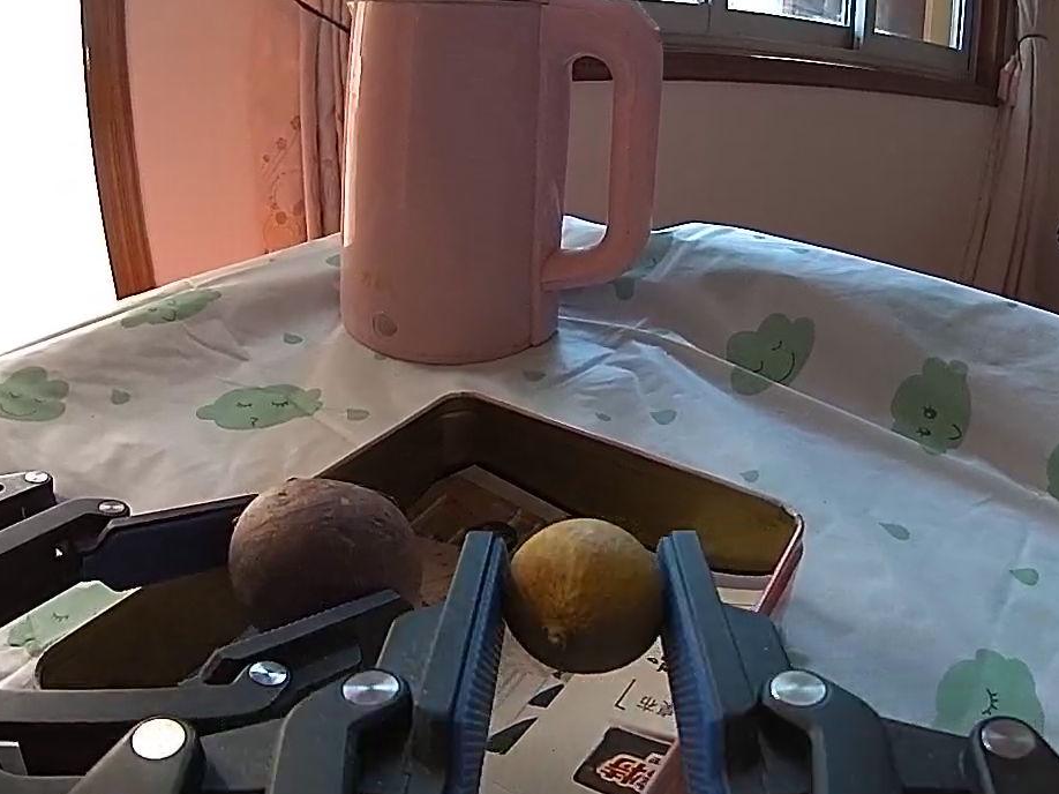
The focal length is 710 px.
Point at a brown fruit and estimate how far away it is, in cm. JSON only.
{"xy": [581, 597], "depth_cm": 10.3}
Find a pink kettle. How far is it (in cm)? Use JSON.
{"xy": [460, 66], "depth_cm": 33.8}
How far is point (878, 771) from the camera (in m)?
0.061
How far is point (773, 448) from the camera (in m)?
0.328
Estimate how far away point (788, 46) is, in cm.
147.8
